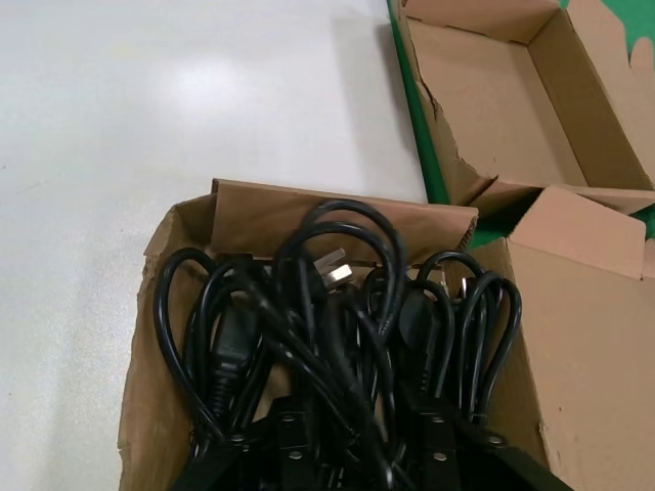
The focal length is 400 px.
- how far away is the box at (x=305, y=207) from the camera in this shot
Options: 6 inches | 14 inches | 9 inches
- 9 inches
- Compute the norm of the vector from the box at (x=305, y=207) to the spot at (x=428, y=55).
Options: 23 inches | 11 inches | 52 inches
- 11 inches
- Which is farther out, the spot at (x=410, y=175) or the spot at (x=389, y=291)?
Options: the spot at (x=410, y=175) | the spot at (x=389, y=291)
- the spot at (x=410, y=175)
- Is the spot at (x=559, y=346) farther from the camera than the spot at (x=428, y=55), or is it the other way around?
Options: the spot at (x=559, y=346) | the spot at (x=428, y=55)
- the spot at (x=428, y=55)
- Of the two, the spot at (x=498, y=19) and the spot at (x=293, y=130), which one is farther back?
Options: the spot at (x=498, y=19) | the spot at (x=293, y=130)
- the spot at (x=498, y=19)
